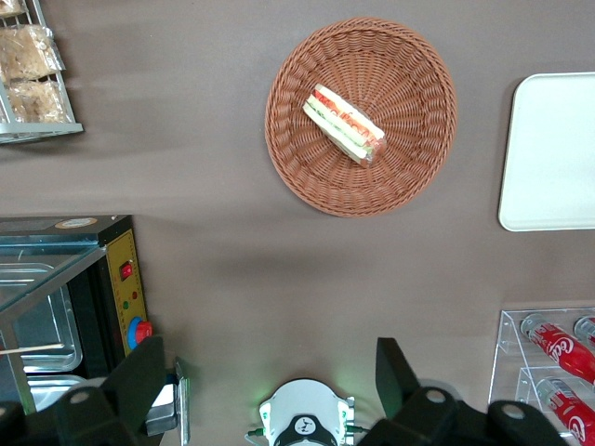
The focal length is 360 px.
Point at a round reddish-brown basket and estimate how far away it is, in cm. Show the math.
Location: (375, 62)
Edge pixels: (360, 18), (360, 216)
Size in pixels = 216 - 18 = 198 px
Real size ≈ 29.2 cm
Depth = focal length · real size / size in pixels = 360 · 29.2 / 198 = 53.1 cm
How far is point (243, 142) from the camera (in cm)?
61.2
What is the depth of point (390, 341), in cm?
14.1
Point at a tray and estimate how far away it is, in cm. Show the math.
Location: (548, 185)
Edge pixels: (547, 74), (547, 229)
Size in pixels = 229 - 74 = 155 px
Real size ≈ 26.7 cm
Depth = focal length · real size / size in pixels = 360 · 26.7 / 155 = 62.0 cm
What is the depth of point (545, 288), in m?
0.692
